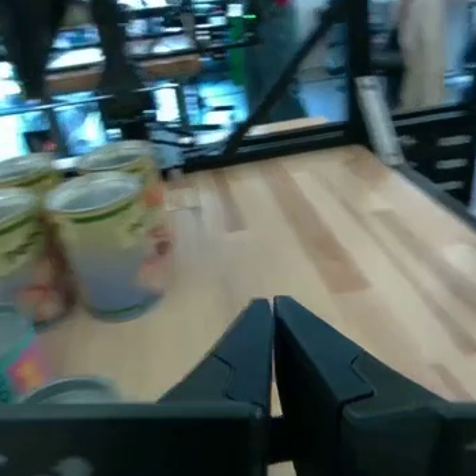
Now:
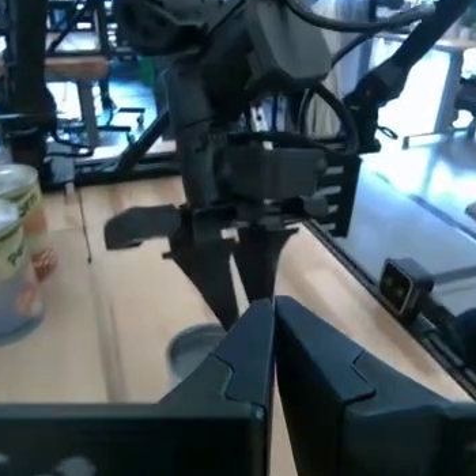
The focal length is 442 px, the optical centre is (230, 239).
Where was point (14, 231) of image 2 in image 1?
[132, 203]
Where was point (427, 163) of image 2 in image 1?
out of view
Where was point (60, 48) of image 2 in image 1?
[156, 50]
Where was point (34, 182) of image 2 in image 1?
[148, 159]
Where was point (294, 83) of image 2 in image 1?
moved
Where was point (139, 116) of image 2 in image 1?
[231, 113]
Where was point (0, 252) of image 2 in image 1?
[121, 221]
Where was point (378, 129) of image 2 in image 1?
out of view
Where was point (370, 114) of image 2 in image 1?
out of view
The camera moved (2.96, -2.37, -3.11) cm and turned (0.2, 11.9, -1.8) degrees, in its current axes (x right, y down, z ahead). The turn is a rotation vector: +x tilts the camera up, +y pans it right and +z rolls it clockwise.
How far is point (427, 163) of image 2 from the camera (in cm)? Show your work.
Match in image 1: out of view, so can't triangulate
Estimated depth ≈ 326.0 cm
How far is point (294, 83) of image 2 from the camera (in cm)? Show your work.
Match in image 1: it moved, so can't triangulate
Estimated depth ≈ 27.1 cm
